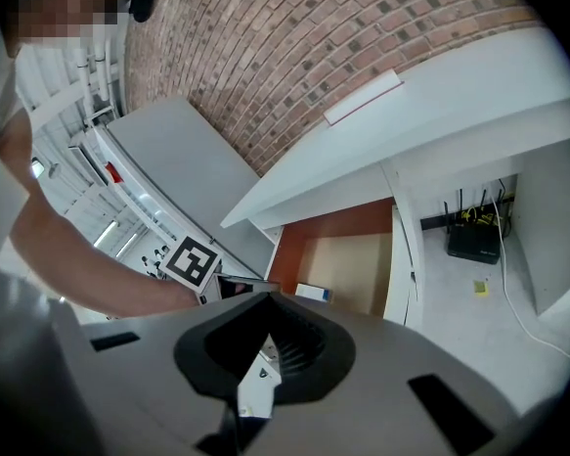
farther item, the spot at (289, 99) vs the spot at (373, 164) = The spot at (289, 99)
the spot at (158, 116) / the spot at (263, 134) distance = 0.612 meters
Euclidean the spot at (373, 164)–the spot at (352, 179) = 0.032 meters
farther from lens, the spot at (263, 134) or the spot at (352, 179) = The spot at (263, 134)
